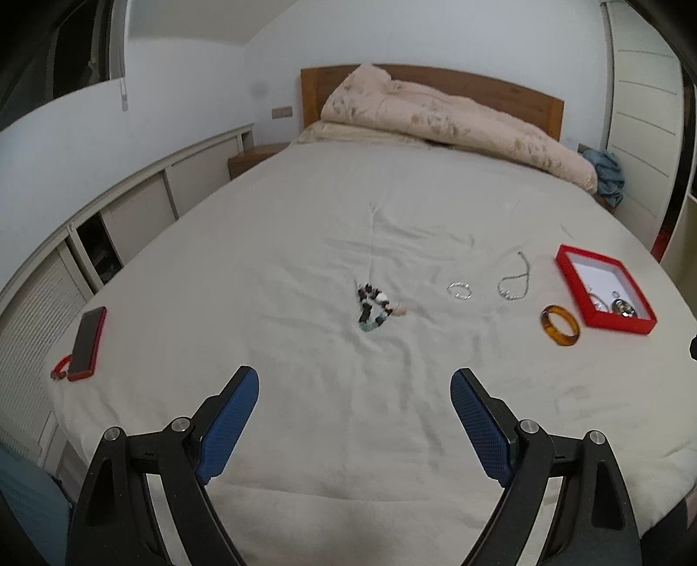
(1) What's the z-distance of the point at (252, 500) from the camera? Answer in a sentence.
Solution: The camera is separated from the point at (252, 500) by 17.5 centimetres.
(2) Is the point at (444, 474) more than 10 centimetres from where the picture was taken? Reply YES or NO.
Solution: YES.
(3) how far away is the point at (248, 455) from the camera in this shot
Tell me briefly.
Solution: The depth of the point at (248, 455) is 21.0 centimetres.
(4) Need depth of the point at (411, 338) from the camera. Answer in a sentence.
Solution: Relative to the camera, the point at (411, 338) sits at a depth of 31.7 centimetres.
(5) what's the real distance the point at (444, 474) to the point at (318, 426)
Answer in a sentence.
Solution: A straight line from the point at (444, 474) to the point at (318, 426) would be 13.0 centimetres long.
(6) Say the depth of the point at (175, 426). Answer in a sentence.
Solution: Seen from the camera, the point at (175, 426) lies at a depth of 6.4 centimetres.
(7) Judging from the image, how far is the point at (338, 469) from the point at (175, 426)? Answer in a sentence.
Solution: The distance of the point at (338, 469) from the point at (175, 426) is about 18.6 centimetres.
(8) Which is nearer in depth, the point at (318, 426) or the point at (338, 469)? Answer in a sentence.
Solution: Out of the point at (318, 426) and the point at (338, 469), closest to the camera is the point at (338, 469).
